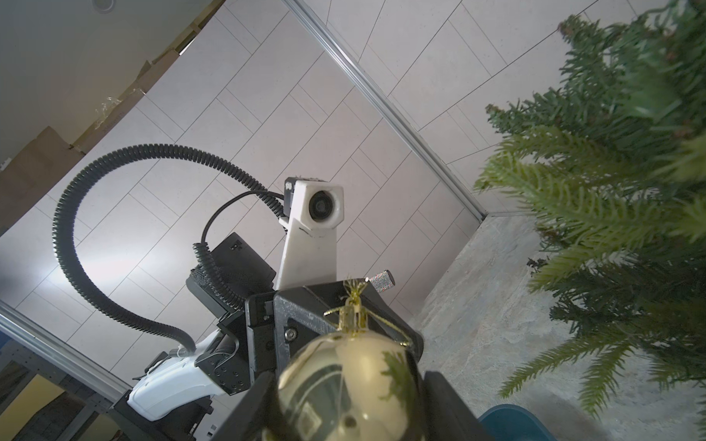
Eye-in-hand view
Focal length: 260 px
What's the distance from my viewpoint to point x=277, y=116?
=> Depth: 76.6 cm.
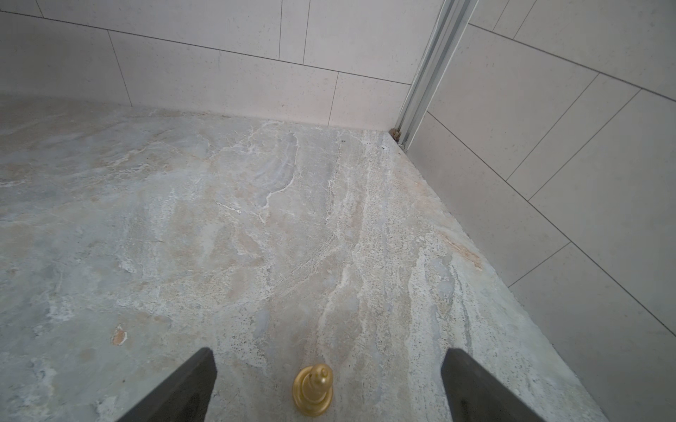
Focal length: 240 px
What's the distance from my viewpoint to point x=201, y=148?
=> Depth: 30.6 cm.
